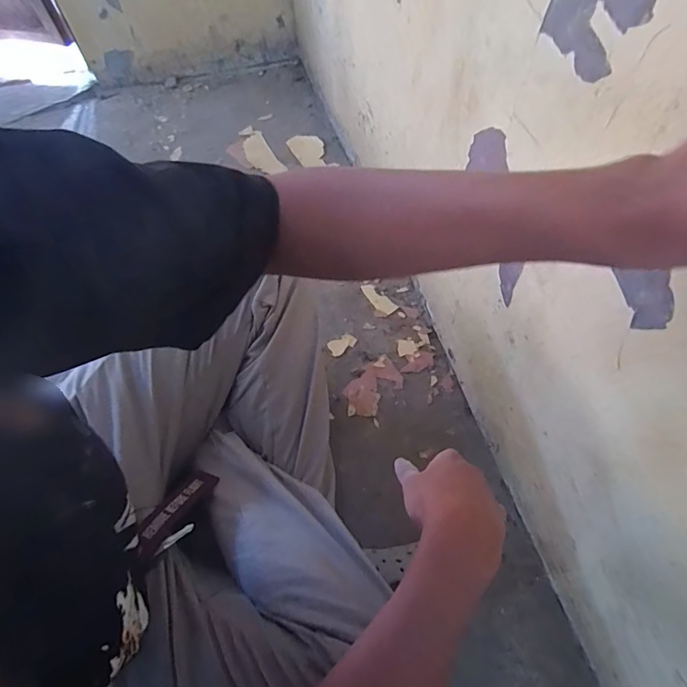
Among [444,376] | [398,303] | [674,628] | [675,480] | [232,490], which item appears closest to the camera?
[675,480]

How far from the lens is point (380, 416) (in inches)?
29.02

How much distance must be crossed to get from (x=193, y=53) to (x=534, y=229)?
1418 millimetres

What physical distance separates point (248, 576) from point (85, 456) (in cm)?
23.1

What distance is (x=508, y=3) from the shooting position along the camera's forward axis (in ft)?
1.269

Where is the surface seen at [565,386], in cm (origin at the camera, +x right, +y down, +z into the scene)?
(23.2, 4.6, 46.2)

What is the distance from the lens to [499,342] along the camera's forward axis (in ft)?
1.867

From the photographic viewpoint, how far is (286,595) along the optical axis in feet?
1.393

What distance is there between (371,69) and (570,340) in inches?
24.01

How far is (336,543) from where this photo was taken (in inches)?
18.64

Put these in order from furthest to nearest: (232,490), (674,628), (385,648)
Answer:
(232,490), (674,628), (385,648)

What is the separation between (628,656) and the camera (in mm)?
483

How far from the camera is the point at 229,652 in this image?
413mm

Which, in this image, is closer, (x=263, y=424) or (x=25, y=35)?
(x=263, y=424)

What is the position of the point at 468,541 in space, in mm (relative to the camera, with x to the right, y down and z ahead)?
(87, 137, 305)

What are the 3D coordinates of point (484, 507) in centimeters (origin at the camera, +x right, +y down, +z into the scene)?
(10.2, 11.9, 31.9)

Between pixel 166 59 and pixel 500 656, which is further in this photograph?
pixel 166 59

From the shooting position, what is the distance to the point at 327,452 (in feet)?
1.998

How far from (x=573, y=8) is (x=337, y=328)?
22.73 inches

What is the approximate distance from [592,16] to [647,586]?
484 mm

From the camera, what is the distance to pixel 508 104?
42.1 centimetres

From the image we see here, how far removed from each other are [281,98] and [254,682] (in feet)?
4.624

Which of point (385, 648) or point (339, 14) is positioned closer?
point (385, 648)
